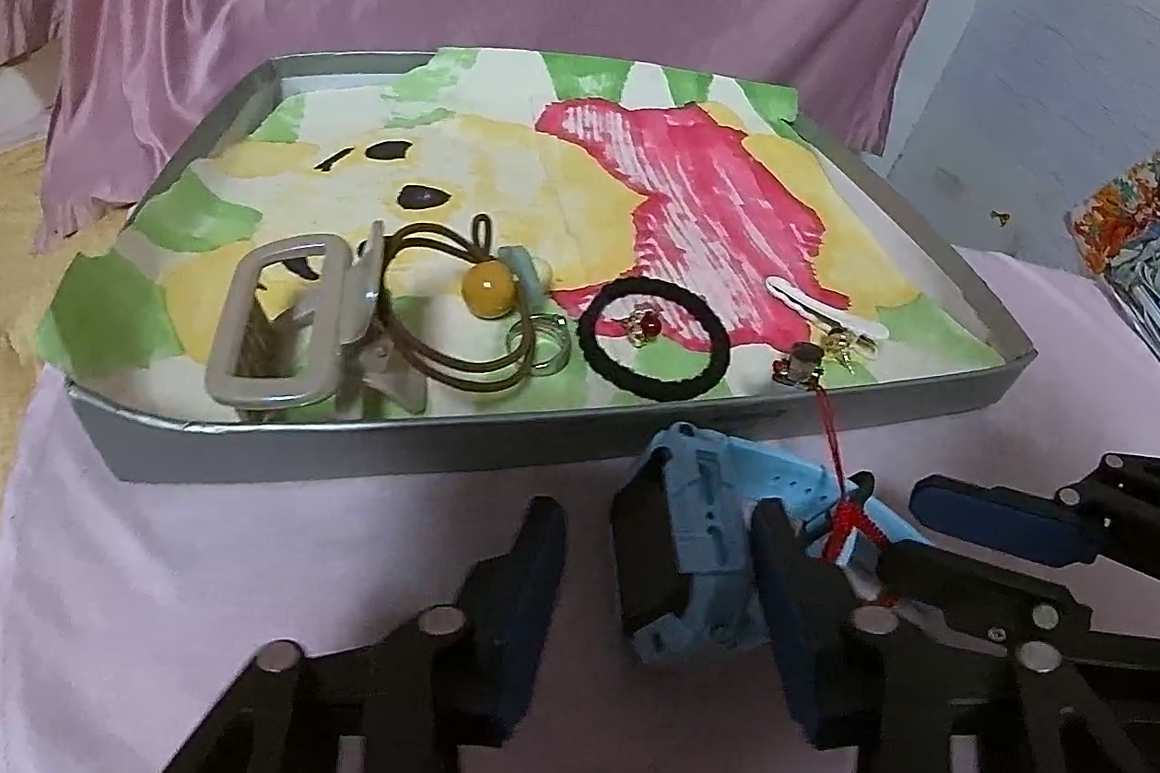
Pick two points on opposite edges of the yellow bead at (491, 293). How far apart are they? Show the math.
True size ≈ 1.8 cm
Edges: (478, 263), (501, 317)
Size in pixels = √((501 - 478)² + (317 - 263)²) = 59 px
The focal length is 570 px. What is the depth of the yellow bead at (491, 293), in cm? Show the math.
Depth = focal length · true size / size in pixels = 570 · 1.8 / 59 = 17.4 cm
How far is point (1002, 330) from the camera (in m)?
0.234
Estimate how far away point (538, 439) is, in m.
0.134
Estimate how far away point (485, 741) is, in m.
0.065
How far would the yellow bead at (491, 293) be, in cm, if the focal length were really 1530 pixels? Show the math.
Depth = focal length · true size / size in pixels = 1530 · 1.8 / 59 = 46.7 cm
